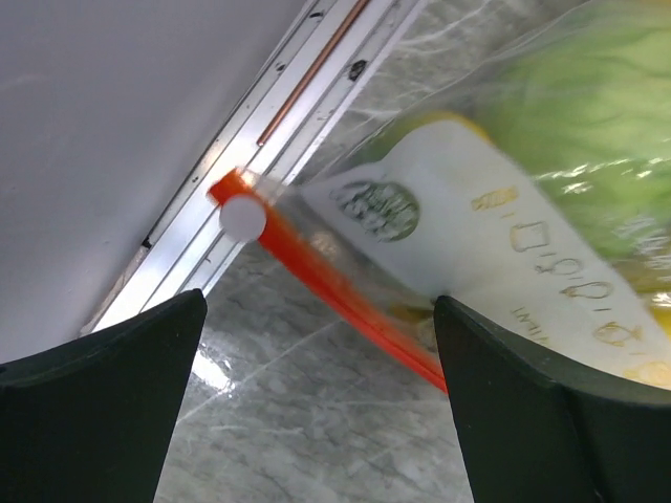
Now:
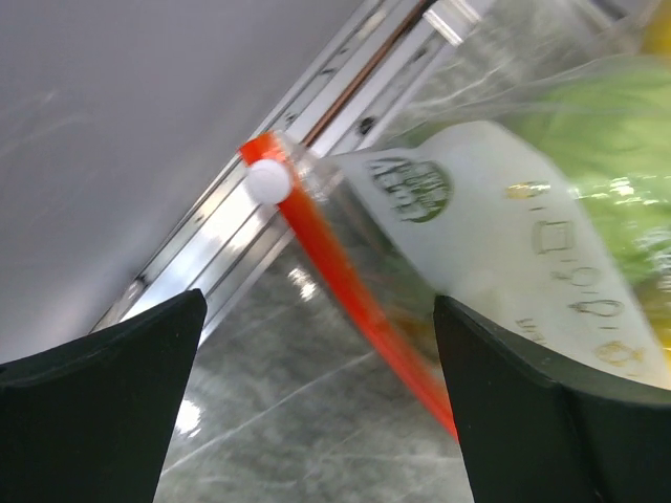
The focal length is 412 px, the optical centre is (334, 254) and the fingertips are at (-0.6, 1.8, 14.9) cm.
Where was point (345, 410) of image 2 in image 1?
[347, 359]
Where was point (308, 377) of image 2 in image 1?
[308, 330]
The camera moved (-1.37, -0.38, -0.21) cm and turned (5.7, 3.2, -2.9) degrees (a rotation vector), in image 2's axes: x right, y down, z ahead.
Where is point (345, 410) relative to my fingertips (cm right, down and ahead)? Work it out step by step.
Same point in image 1: (347, 359)
Lens distortion: small
With the camera's turn undone = (347, 359) rotated by (-5.7, -3.2, 2.9) degrees = (317, 404)
Shift in x = 317 − 345 = -28 px
Pixels from centre = 317 − 334 = -17 px
Depth = (focal length × move right − pixels from centre × move ahead) ÷ shift = (412 × (-1.37) − (-17) × (-0.21)) ÷ (-28) = (-564.44 − 3.57) ÷ (-28) = -568.01 ÷ (-28) = 20.3 cm
Right of the camera = (x − centre x) × depth ÷ focal length = (345 − 334) × 20.3 ÷ 412 = 0.5 cm
Down from the camera = (y − centre y) × depth ÷ focal length = (410 − 254) × 20.3 ÷ 412 = 7.7 cm
From the fingertips = (right, down, depth) − fingertips = (0.5, 7.7, 20.3) − (-0.6, 1.8, 14.9) = (1.1, 5.9, 5.4) cm
Between the fingers? no
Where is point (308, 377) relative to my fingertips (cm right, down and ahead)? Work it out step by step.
Same point in image 1: (308, 330)
Lens distortion: small
With the camera's turn undone = (308, 330) rotated by (-5.7, -3.2, 2.9) degrees = (279, 372)
Shift in x = 279 − 308 = -29 px
Pixels from centre = 279 − 334 = -55 px
Depth = (focal length × move right − pixels from centre × move ahead) ÷ shift = (412 × (-1.37) − (-55) × (-0.21)) ÷ (-29) = (-564.44 − 11.55) ÷ (-29) = -575.99 ÷ (-29) = 19.9 cm
Right of the camera = (x − centre x) × depth ÷ focal length = (308 − 334) × 19.9 ÷ 412 = -1.3 cm
Down from the camera = (y − centre y) × depth ÷ focal length = (377 − 254) × 19.9 ÷ 412 = 5.9 cm
From the fingertips = (right, down, depth) − fingertips = (-1.3, 5.9, 19.9) − (-0.6, 1.8, 14.9) = (-0.7, 4.1, 5.0) cm
Between the fingers? no
